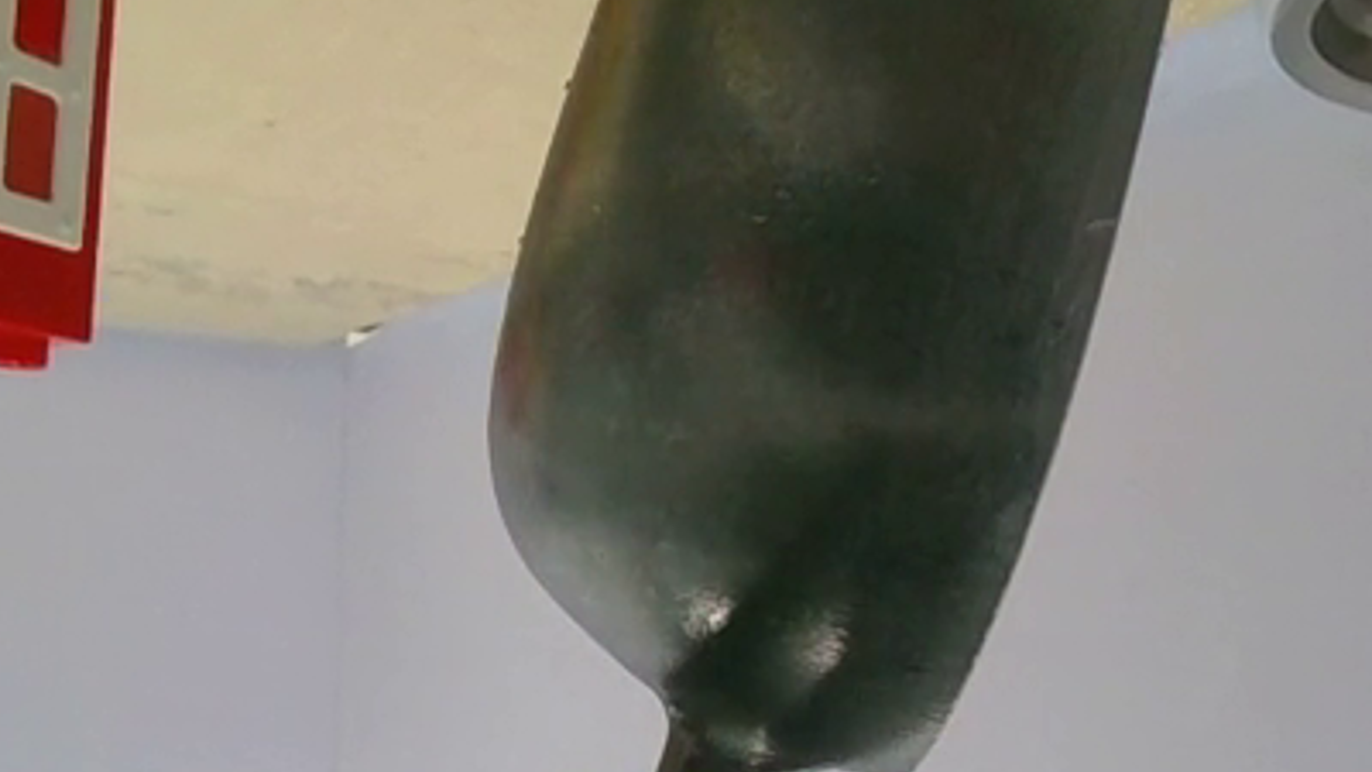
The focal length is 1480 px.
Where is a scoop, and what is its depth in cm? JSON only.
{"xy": [828, 211], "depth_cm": 10.3}
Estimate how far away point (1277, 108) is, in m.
0.425
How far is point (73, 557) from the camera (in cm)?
95.9
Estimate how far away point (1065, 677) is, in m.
0.490
